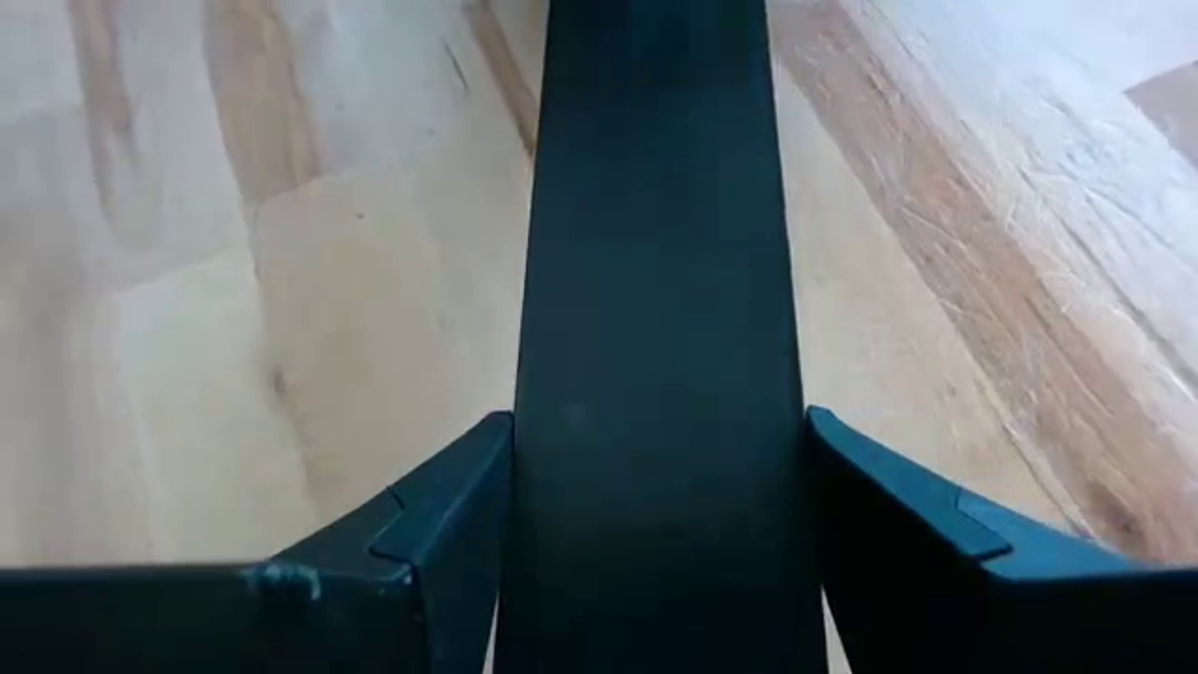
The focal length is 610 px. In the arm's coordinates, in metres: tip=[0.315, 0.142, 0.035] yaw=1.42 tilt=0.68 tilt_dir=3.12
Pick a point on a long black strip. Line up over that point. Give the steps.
Long black strip: at (659, 564)
Where the gripper would land: (656, 441)
Gap right in the picture ≈ 0.000 m
Gap up in the picture ≈ -0.020 m
Picture right, in the arm's axes = (cos(yaw), sin(yaw)) = (cos(1.42), sin(1.42)) = (0.150, 0.989)
Picture up, in the arm's axes = (-sin(yaw), cos(yaw)) = (-0.989, 0.150)
Move = gap right · picture right + gap up · picture up = 0.000 · (0.150, 0.989) + (-0.020) · (-0.989, 0.150) = (0.020, -0.003) m
Target = tip + move = (0.315, 0.142) + (0.020, -0.003) = (0.335, 0.139) m
Distance to move = √(0.020² + (-0.003)²) = 0.02022 m
Already lined up (within 0.02 m)? 0.02022 ≥ 0.02, so no
